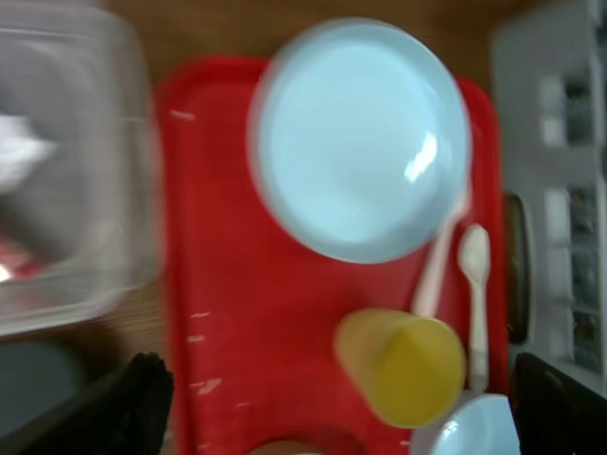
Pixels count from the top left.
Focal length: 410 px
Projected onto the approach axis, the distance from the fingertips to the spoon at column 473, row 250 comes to 10.4 in.
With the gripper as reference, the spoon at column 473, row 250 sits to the right.
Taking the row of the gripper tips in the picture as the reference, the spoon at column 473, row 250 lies above it.
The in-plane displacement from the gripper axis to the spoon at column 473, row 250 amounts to 4.9 in right and 4.5 in down.
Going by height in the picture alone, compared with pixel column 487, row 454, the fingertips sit higher.
